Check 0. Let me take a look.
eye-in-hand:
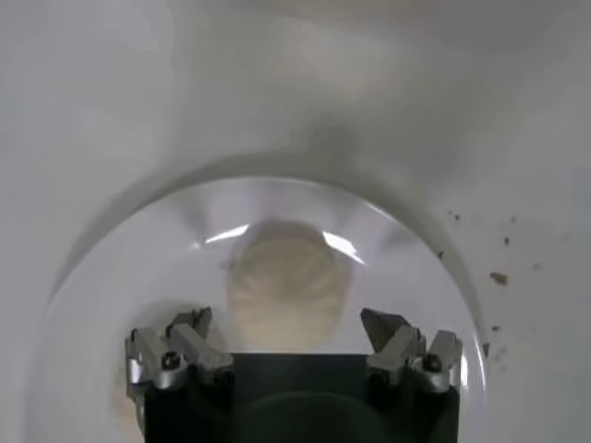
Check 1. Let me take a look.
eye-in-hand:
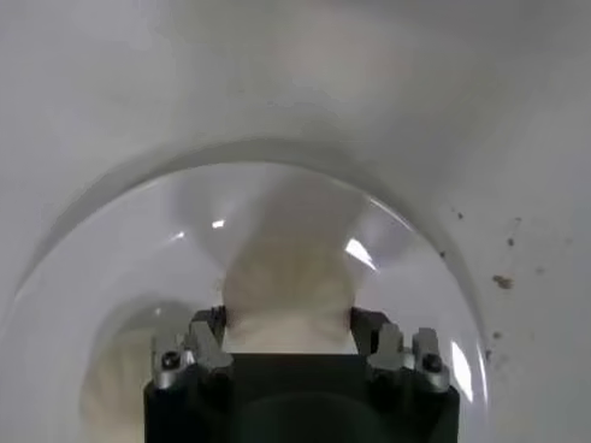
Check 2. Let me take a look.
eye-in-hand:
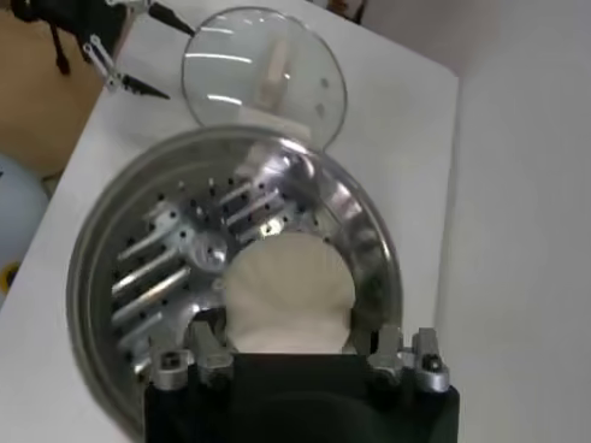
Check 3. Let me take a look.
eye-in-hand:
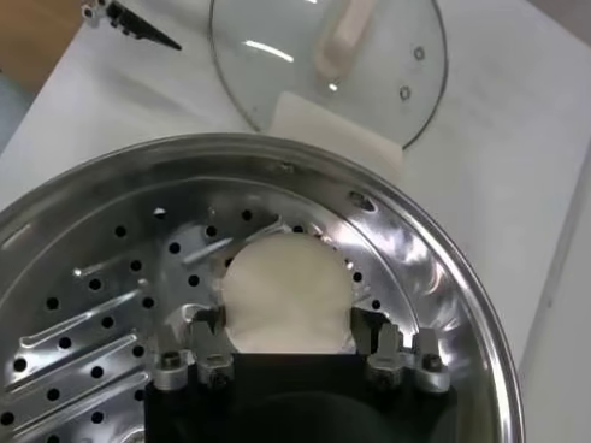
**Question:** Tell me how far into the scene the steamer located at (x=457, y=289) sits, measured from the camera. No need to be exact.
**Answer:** 22 cm.

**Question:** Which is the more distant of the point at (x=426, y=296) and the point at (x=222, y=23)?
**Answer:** The point at (x=222, y=23).

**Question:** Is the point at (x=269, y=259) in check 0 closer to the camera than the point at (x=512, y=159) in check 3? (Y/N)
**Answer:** Y.

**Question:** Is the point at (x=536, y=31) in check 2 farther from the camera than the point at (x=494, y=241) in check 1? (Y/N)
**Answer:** Y.

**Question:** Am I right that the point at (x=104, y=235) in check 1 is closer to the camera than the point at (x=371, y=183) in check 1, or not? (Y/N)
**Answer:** Y.

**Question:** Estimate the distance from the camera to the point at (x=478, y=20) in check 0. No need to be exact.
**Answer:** 31 cm.

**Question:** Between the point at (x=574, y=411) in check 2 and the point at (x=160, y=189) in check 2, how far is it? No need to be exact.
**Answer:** 48 cm.

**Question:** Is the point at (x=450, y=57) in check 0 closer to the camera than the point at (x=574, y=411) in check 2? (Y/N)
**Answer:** Y.

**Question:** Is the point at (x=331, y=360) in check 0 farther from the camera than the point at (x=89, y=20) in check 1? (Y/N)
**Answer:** N.

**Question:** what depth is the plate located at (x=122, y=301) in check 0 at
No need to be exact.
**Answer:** 26 cm.

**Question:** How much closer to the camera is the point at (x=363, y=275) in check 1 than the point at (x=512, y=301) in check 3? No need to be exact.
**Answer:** 22 cm.

